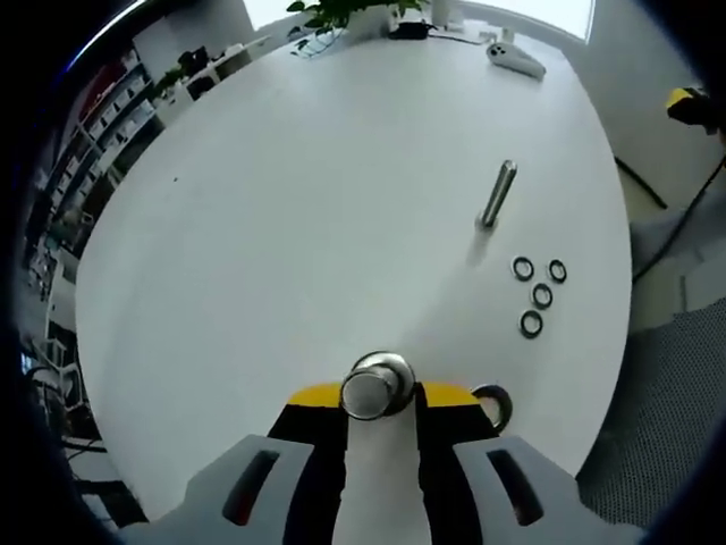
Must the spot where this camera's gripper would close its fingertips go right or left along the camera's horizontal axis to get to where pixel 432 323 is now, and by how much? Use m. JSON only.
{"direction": "right", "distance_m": 0.036}

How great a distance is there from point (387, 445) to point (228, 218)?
237mm

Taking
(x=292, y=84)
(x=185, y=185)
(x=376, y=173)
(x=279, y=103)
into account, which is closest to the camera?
(x=376, y=173)

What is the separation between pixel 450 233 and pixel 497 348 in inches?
3.38

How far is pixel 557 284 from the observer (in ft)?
0.465

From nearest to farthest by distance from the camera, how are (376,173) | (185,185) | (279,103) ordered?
(376,173), (185,185), (279,103)

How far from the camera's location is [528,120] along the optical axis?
221 millimetres

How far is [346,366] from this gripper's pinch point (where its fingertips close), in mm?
24

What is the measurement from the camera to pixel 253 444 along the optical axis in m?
0.053

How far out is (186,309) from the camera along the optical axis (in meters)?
0.168

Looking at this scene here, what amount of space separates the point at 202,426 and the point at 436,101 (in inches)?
16.81

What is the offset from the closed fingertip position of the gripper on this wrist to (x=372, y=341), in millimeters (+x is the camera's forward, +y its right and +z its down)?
(20, -1, -11)

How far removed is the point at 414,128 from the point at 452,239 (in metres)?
0.143

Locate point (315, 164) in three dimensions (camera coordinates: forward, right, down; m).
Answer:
(0.212, -0.062, -0.111)

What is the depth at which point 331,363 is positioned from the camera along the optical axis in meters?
0.141

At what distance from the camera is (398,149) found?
8.16 inches

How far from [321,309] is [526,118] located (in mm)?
339

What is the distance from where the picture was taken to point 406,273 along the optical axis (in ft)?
0.520

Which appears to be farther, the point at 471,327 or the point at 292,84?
the point at 292,84

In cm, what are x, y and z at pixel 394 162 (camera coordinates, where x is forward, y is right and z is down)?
(20.0, 1.4, -10.3)

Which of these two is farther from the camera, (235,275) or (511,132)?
(511,132)

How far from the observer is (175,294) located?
0.177 m

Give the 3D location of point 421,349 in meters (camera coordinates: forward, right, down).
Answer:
(0.139, 0.025, 0.043)

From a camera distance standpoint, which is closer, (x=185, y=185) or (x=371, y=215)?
(x=371, y=215)

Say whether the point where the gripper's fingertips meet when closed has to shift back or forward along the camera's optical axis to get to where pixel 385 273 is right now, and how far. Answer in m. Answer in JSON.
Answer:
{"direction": "forward", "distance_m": 0.036}

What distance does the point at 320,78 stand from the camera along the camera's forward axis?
323mm

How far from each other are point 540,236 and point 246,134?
0.384 m
